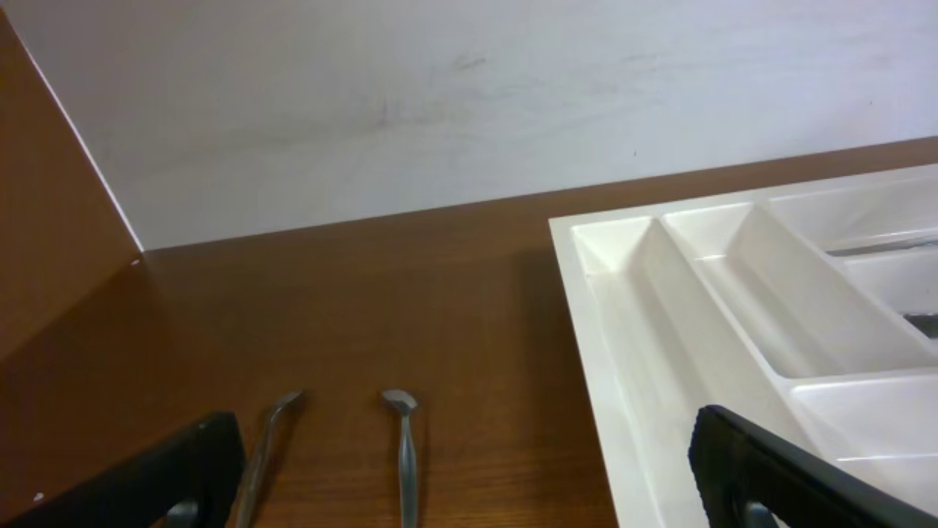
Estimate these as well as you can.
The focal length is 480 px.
**The thin metal utensil at column 287, row 396 right or left of gripper?**
left

**which way from the shiny metal spoon at column 399, row 398 are the jaws in the image, right or left?**
right

